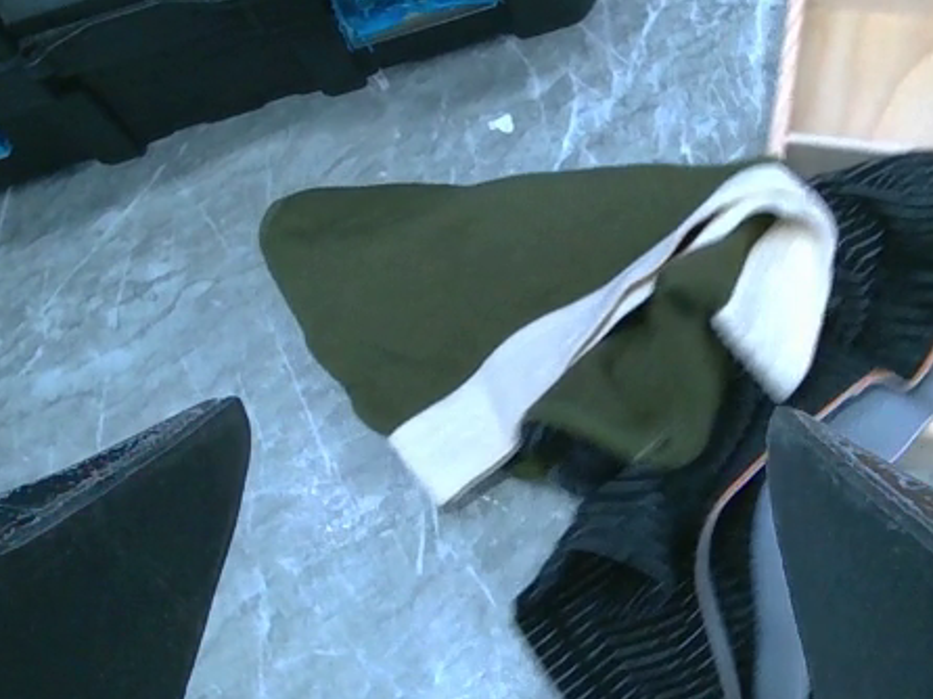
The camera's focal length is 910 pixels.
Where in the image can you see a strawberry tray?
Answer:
can't see any strawberry tray
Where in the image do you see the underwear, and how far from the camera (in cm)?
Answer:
<664, 630>, 28.5 centimeters
